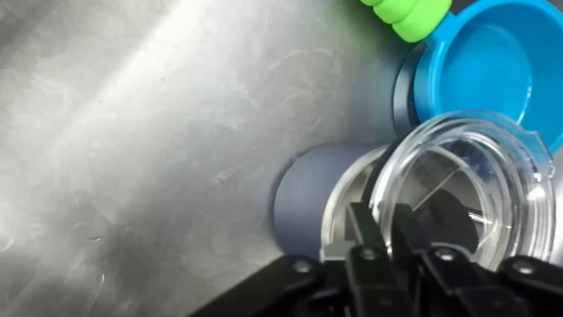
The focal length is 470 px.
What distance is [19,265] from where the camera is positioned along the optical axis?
0.272 m

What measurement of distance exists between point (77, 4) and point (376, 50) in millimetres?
184

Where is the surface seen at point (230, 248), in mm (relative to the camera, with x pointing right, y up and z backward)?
(-33, -59, -305)

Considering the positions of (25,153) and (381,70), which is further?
(381,70)

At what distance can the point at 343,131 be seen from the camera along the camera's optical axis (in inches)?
12.58

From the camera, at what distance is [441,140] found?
0.629 feet

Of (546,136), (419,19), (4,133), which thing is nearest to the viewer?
(4,133)

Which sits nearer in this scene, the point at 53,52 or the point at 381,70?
the point at 53,52

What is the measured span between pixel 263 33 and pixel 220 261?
0.485 ft

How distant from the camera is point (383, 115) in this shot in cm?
32.6

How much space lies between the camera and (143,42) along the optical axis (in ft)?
0.909

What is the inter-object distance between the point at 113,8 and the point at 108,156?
0.273ft

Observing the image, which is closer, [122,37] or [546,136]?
[122,37]

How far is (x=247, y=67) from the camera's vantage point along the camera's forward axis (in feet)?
0.975

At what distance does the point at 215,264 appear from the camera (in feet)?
0.995

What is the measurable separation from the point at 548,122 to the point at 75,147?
0.322 meters

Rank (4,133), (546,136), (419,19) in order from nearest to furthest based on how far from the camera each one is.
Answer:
1. (4,133)
2. (419,19)
3. (546,136)

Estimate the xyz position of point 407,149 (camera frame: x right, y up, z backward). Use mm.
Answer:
(49, 4, -183)

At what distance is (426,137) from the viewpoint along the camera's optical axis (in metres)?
0.187

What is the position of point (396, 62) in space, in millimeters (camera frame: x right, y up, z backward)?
(80, 66, -325)

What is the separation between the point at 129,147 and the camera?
282mm

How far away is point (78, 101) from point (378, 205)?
187 millimetres

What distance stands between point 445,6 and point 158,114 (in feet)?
0.619
